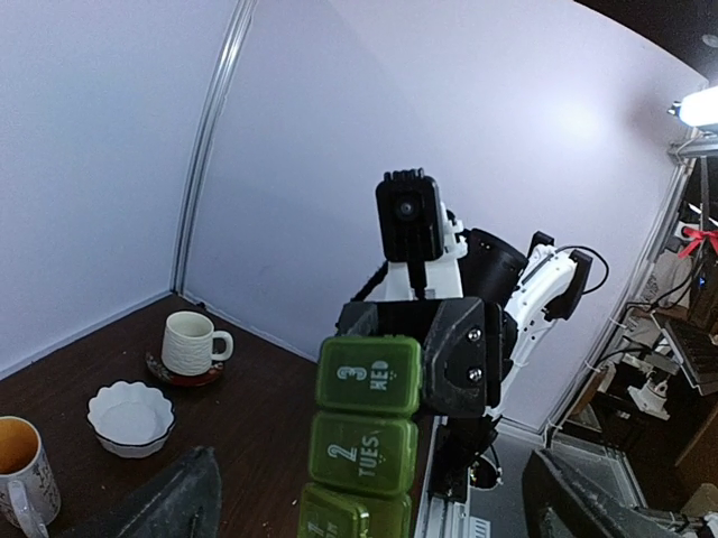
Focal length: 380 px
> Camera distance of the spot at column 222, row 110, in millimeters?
approximately 805 mm
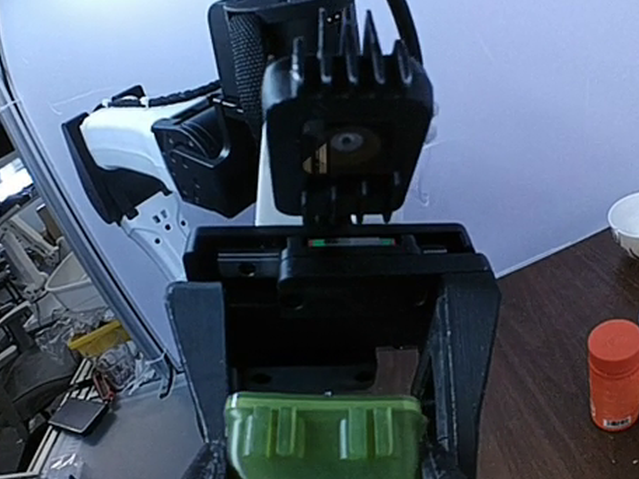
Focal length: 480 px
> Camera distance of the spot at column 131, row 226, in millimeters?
approximately 463 mm
